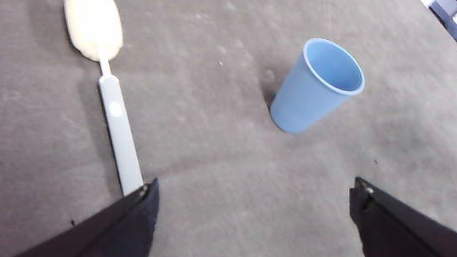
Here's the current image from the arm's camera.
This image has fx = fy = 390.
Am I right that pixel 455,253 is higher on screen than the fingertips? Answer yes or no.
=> no
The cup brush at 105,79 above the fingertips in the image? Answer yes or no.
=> yes
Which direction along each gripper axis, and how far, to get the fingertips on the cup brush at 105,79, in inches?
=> left: 6.1, down: 1.4 and forward: 10.6
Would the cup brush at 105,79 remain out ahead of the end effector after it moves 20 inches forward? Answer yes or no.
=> no
